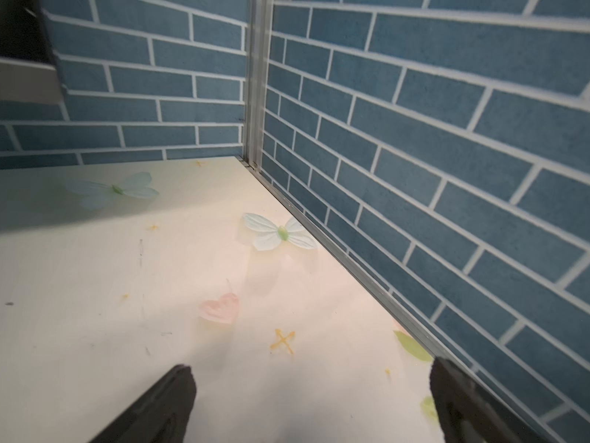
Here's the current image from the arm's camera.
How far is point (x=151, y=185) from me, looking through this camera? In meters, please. 0.39 m
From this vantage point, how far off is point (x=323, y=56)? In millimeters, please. 369 mm
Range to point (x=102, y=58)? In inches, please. 15 in
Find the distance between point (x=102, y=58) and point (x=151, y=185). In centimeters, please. 18 cm
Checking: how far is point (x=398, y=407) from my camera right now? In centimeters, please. 20 cm
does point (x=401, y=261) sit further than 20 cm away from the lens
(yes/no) yes
